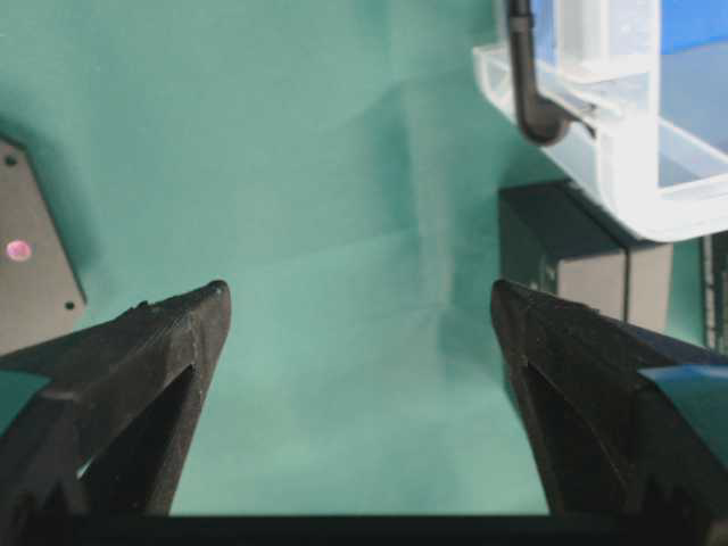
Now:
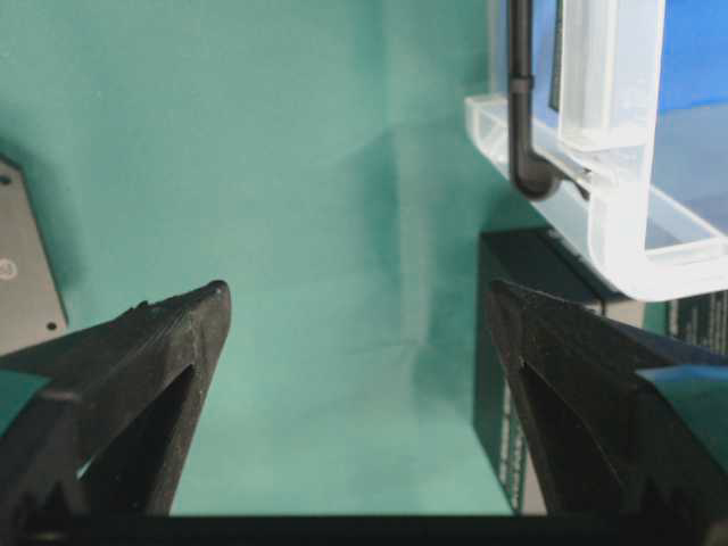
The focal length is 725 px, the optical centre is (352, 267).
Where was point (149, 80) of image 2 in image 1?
[147, 51]
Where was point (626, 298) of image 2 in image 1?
[652, 244]
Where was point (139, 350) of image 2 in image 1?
on the gripper
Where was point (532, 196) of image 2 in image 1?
[542, 141]
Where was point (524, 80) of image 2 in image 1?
[524, 18]
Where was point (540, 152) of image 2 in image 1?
[546, 95]
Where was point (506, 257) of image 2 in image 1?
[526, 212]
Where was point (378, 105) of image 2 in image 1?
[383, 62]
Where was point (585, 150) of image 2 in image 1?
[585, 82]
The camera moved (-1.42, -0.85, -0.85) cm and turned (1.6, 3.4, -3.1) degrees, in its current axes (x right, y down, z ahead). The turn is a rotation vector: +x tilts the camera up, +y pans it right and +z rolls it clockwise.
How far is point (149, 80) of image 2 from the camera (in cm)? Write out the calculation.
Match in image 1: (147, 51)
Lens distortion: small
Corrected for the turn = (147, 51) rotated by (-1.6, -3.4, 3.1) degrees = (113, 57)
Shift in x = 113 - 149 = -36 px
Pixels from centre = 113 - 352 = -239 px
Depth = (focal length * move right - pixels from centre * move ahead) / shift = (725 * (-1.42) - (-239) * (-0.85)) / (-36) = (-1029.5 - 203.15) / (-36) = -1232.65 / (-36) = 34.2 cm
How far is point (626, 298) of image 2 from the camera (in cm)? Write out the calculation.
Match in image 1: (652, 244)
Lens distortion: small
Corrected for the turn = (652, 244) rotated by (-1.6, -3.4, 3.1) degrees = (603, 279)
Shift in x = 603 - 626 = -23 px
Pixels from centre = 603 - 352 = 251 px
Depth = (focal length * move right - pixels from centre * move ahead) / shift = (725 * (-1.42) - 251 * (-0.85)) / (-23) = (-1029.5 - (-213.35)) / (-23) = -816.15 / (-23) = 35.5 cm
